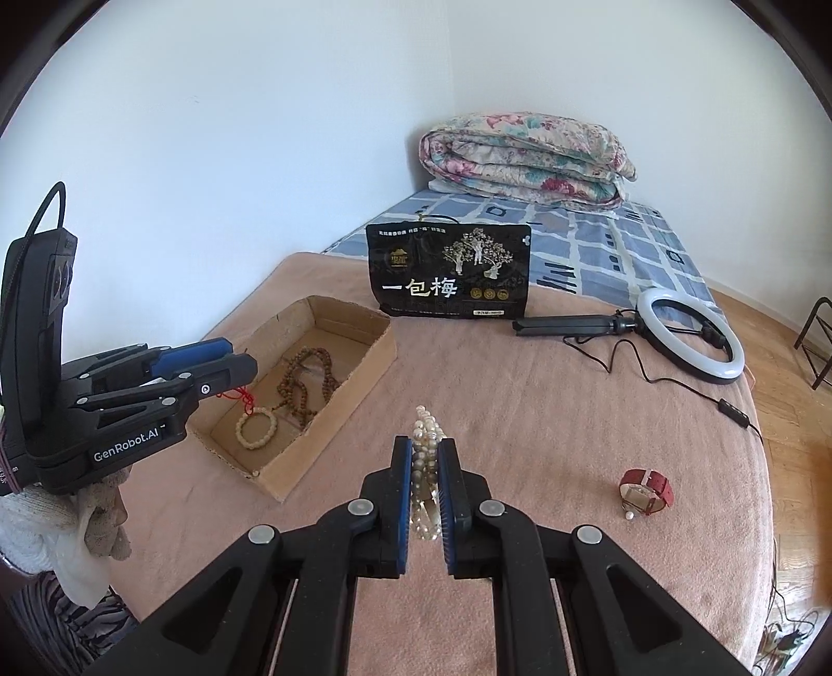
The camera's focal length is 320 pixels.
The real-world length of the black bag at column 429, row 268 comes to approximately 23 centimetres.
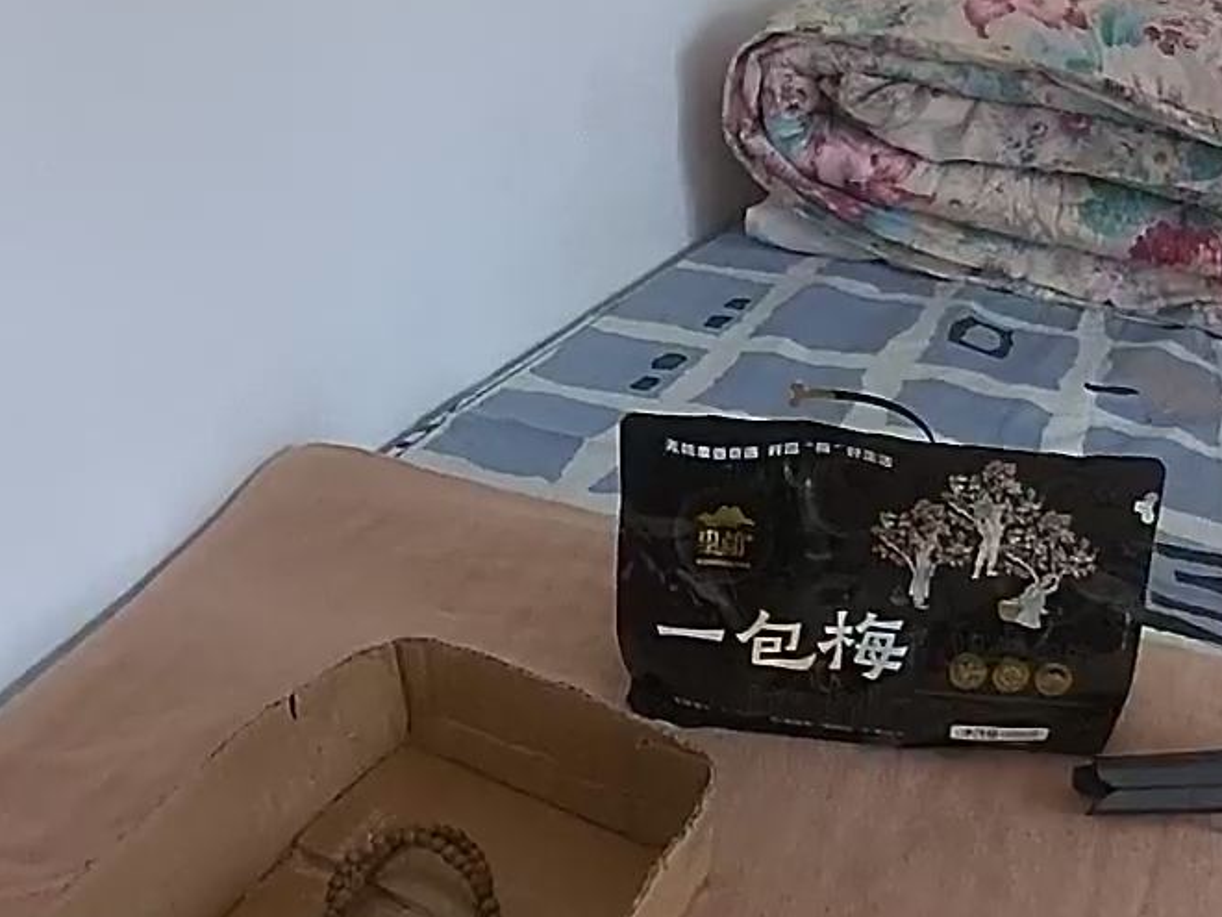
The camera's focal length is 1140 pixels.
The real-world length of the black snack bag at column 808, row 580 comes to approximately 23 centimetres.
